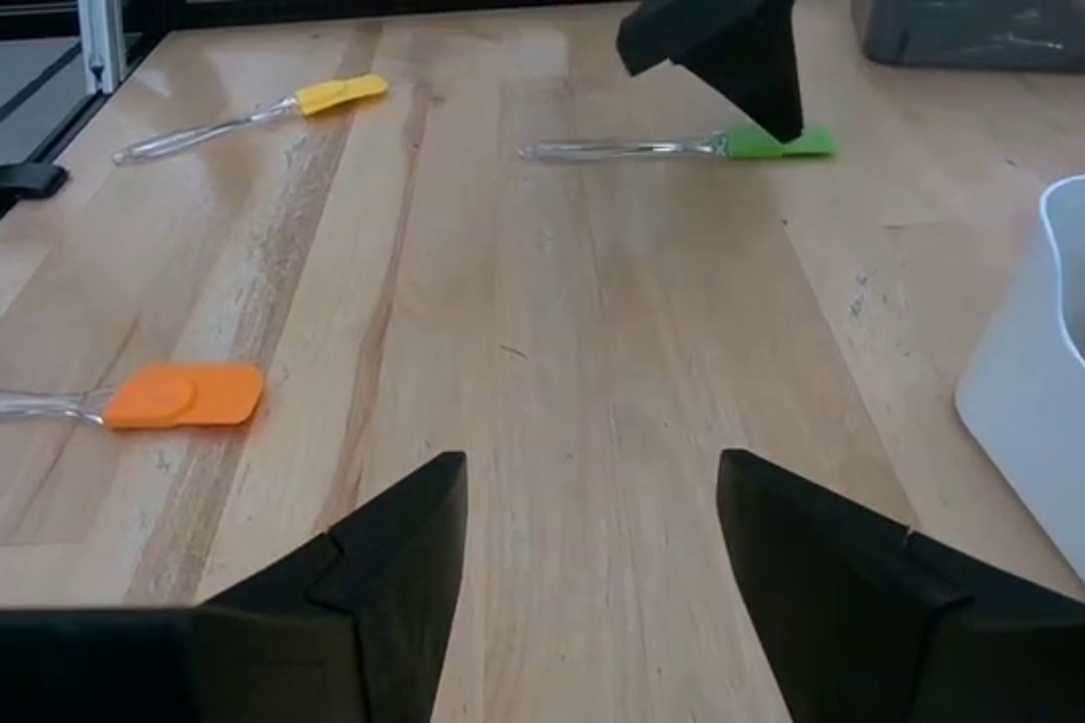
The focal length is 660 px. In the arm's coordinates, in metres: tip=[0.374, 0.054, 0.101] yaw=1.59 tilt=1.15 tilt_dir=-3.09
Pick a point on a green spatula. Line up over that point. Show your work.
Green spatula: at (688, 147)
Spot straight below the gripper: (595, 696)
Offset right in the picture ≈ 0.073 m
Offset up in the picture ≈ 0.288 m
Picture right, in the arm's axes = (cos(yaw), sin(yaw)) = (cos(1.59), sin(1.59)) = (-0.019, 1.000)
Picture up, in the arm's axes = (-sin(yaw), cos(yaw)) = (-1.000, -0.019)
Move = offset right · picture right + offset up · picture up = 0.073 · (-0.019, 1.000) + 0.288 · (-1.000, -0.019) = (-0.289, 0.068) m
Target = tip + move = (0.374, 0.054) + (-0.289, 0.068) = (0.085, 0.122) m
Distance to move = √((-0.289)² + 0.068²) = 0.297 m
Already lined up (within 0.02 m)? 0.297 ≥ 0.02, so no
